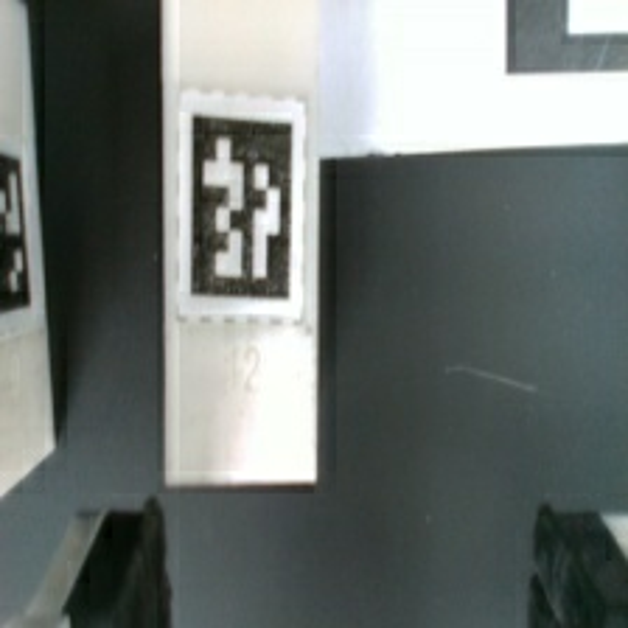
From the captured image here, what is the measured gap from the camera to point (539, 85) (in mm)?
121

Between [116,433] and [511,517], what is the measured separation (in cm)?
10.9

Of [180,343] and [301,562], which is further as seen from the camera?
[301,562]

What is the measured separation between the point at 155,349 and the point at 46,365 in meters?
0.03

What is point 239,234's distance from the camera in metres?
0.09

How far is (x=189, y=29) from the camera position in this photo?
0.09 meters

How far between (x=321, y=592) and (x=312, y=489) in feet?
0.05

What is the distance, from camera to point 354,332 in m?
0.12

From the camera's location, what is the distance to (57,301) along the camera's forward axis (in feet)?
0.38

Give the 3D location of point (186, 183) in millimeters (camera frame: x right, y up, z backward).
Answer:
(-26, 14, -87)

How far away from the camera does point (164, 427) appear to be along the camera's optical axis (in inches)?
4.65

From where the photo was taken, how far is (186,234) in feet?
0.29

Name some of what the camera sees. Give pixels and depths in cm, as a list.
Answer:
- white tagged leg [239,267]: 8.9 cm

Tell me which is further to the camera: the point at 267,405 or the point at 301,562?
the point at 301,562

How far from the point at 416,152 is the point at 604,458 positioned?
7.4 centimetres

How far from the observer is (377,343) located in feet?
0.40

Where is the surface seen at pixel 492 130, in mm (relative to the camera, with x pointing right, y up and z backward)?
(47, 27, -121)
